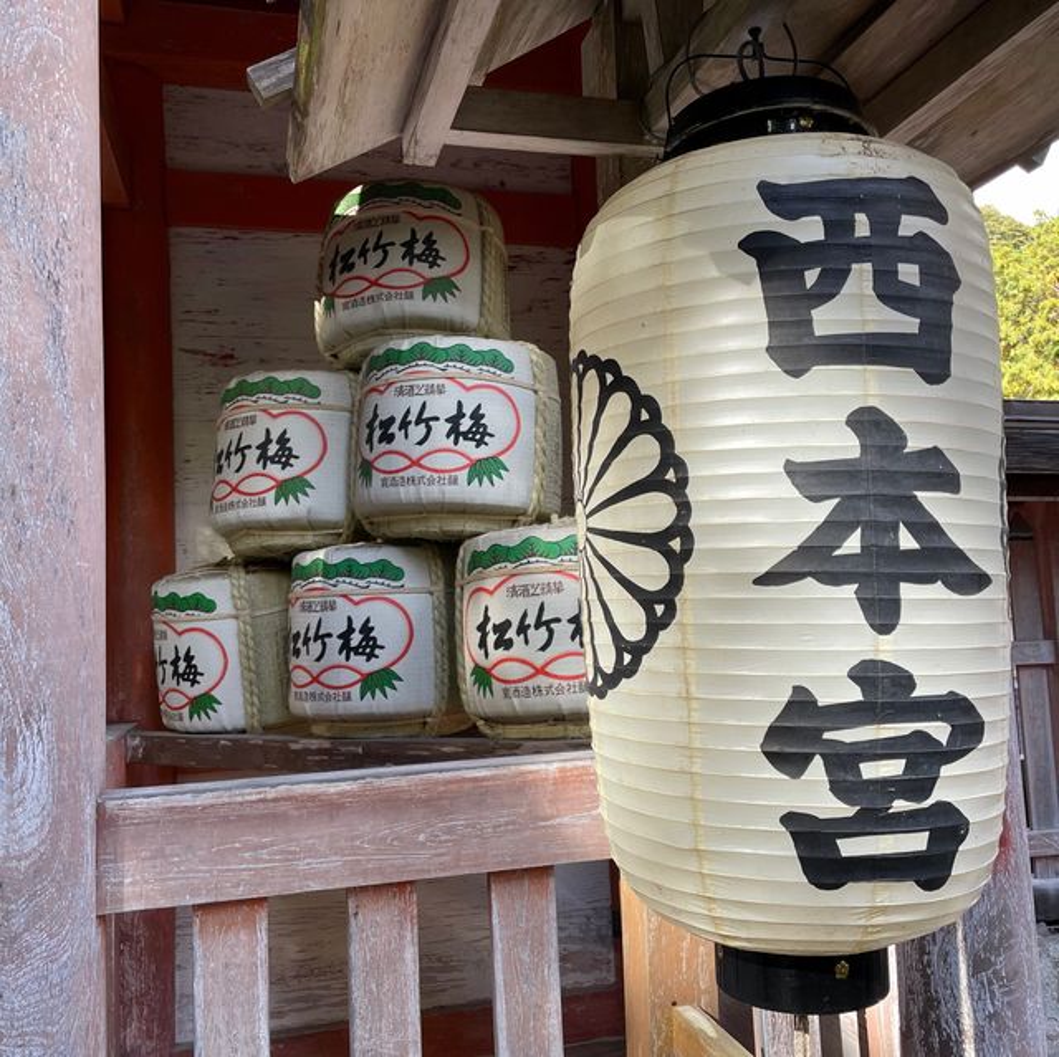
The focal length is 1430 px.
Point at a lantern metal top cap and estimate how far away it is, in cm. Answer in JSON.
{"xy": [761, 100], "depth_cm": 148.9}
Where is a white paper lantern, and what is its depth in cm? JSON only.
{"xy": [796, 538], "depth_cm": 139.0}
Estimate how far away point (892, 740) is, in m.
1.389
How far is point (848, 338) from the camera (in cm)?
140.3
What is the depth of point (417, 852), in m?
1.767
